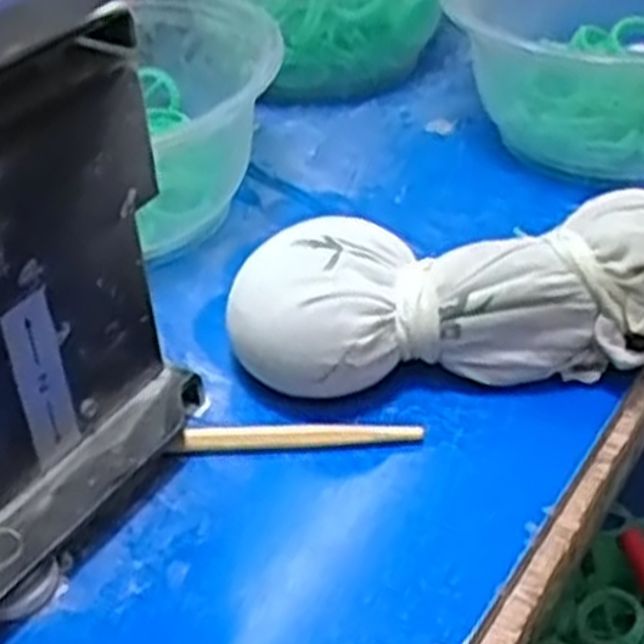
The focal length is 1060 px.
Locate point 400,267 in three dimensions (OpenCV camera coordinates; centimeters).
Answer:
(2.3, -1.6, 31.5)

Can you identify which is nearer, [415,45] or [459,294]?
[459,294]

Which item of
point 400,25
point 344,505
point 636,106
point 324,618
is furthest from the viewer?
point 400,25

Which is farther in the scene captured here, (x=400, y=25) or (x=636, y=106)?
(x=400, y=25)

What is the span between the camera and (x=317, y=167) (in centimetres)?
42.0

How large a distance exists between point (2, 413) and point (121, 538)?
0.160ft

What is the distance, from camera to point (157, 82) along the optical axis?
1.382 feet

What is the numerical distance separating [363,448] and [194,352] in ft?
0.229

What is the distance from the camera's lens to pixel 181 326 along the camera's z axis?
0.346 m

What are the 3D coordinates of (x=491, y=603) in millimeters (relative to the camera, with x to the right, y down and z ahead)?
(41, 68, 258)

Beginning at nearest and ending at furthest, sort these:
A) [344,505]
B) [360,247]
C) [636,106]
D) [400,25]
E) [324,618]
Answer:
[324,618]
[344,505]
[360,247]
[636,106]
[400,25]

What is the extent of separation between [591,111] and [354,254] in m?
0.130

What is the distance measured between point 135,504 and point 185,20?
20.8cm

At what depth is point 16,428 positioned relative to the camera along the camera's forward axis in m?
0.261

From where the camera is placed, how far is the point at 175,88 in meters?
0.420

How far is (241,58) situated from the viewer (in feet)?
1.288

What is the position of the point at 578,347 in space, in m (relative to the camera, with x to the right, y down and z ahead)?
(0.072, 0.007, 0.305)

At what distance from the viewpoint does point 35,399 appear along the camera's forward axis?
10.38 inches

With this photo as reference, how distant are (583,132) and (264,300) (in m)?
0.155

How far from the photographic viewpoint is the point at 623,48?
1.476ft

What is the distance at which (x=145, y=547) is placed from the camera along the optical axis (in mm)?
276

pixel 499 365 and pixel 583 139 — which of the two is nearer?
pixel 499 365

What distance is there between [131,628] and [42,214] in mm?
102
